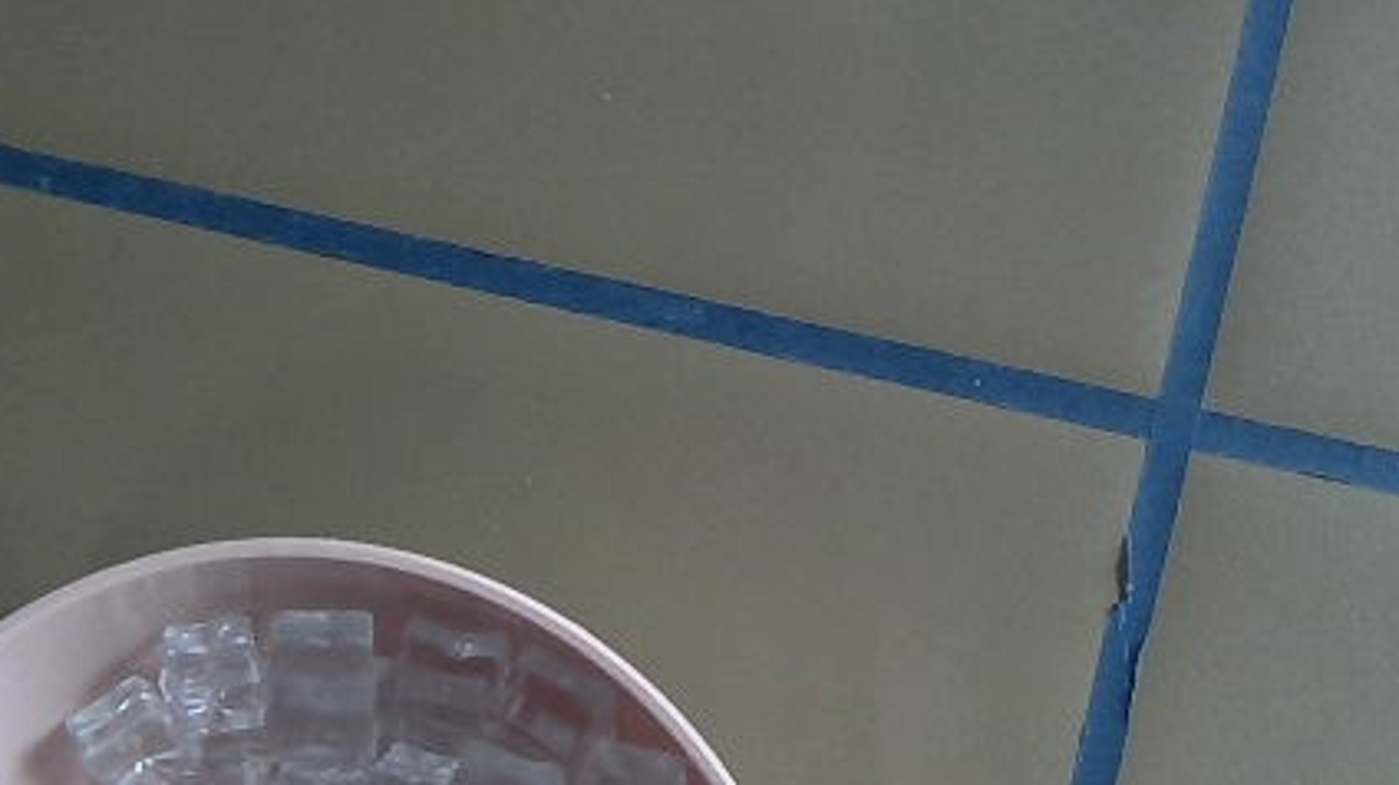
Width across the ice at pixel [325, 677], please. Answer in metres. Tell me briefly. Something like 0.023 meters.
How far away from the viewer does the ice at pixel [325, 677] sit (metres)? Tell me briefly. Roughly 0.327 meters.
